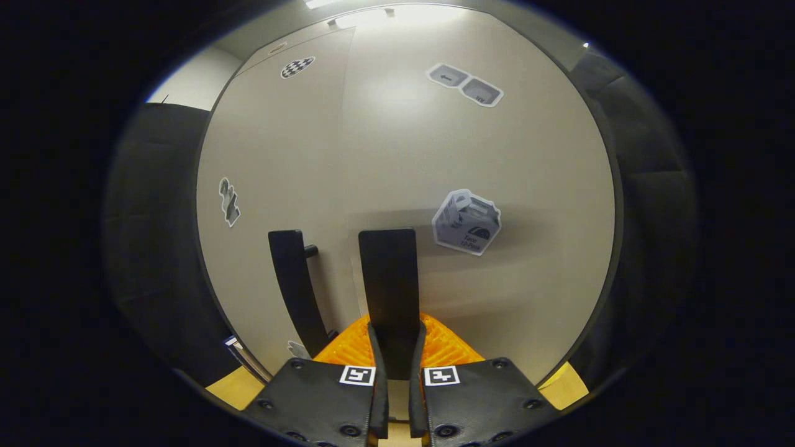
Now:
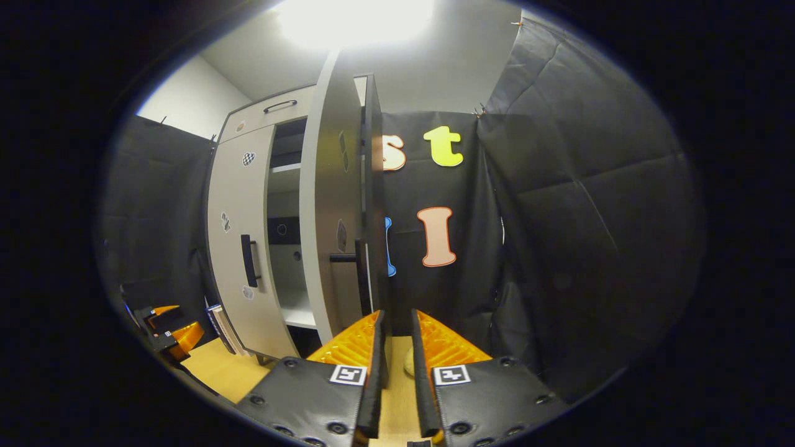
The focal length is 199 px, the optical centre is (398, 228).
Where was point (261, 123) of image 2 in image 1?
moved
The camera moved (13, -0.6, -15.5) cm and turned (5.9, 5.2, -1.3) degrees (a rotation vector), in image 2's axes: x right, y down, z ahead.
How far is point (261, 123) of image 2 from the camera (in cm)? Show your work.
Same point in image 1: it moved, so can't triangulate
Depth ~ 14.2 cm
